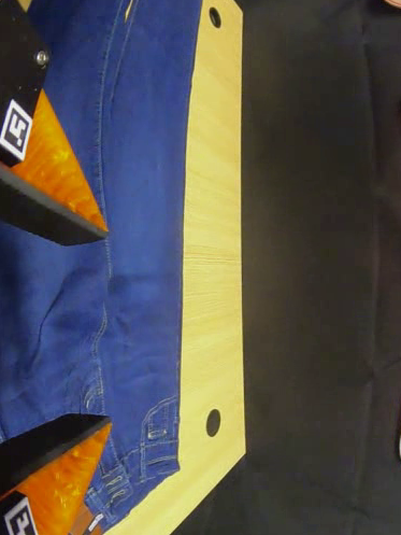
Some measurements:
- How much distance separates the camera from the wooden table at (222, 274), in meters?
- roughly 0.574 m
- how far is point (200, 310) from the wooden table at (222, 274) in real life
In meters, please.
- roughly 0.083 m
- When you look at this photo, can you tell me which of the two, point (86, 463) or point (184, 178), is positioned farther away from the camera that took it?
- point (184, 178)
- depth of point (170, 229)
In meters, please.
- roughly 0.461 m
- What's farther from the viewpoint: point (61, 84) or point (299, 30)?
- point (299, 30)
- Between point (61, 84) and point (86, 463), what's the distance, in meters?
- roughly 0.352 m
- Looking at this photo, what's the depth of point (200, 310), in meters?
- roughly 0.526 m
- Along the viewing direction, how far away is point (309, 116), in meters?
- roughly 0.530 m
